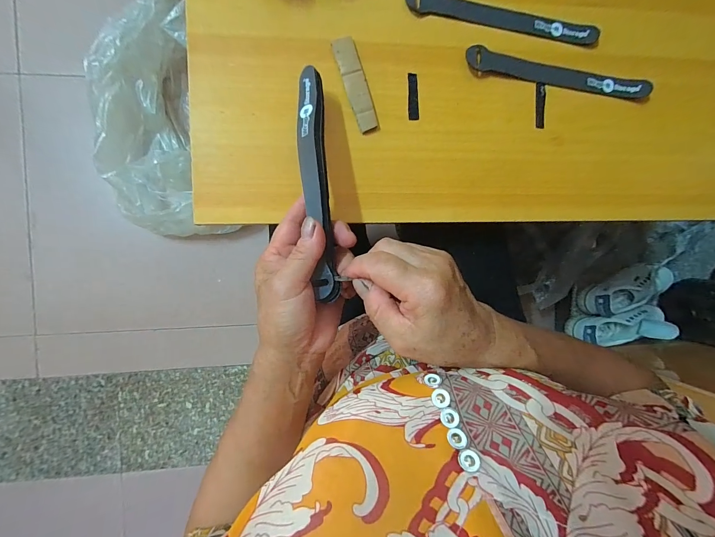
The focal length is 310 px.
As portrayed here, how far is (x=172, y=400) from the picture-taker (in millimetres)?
791

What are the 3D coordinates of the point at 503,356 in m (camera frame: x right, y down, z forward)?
(0.105, 0.063, 0.226)

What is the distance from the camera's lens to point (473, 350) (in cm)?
21.5

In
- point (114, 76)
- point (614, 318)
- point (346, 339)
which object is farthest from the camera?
point (614, 318)

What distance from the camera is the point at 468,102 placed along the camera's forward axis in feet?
1.01

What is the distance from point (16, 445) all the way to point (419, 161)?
1.14 m

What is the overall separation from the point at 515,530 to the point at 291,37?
39.8cm

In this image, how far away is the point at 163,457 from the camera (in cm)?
78.8

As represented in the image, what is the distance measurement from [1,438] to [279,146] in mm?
1057

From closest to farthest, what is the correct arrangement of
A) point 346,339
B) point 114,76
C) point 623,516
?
point 623,516 < point 346,339 < point 114,76

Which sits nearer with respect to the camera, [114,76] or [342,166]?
[342,166]

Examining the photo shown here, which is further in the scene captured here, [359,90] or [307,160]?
[359,90]

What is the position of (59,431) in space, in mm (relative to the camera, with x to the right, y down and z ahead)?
(-733, 399, 769)

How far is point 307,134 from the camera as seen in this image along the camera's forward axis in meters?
0.26

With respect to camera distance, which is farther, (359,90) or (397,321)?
(359,90)

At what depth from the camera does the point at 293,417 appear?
26.4 cm

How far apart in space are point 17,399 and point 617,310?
1.50 meters

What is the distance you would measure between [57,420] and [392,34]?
1078 millimetres

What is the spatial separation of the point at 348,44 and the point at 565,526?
0.38 m

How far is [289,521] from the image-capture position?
6.74 inches

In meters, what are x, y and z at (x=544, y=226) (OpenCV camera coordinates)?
(0.440, -0.099, 0.737)

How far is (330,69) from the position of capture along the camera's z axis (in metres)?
0.30

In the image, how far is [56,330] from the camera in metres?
0.77
